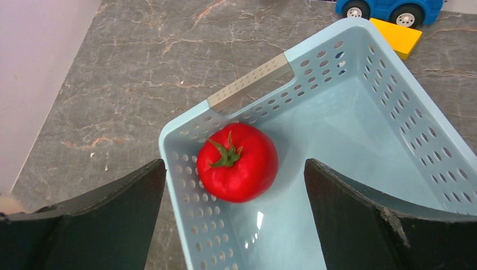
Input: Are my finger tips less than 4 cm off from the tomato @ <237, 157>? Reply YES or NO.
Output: NO
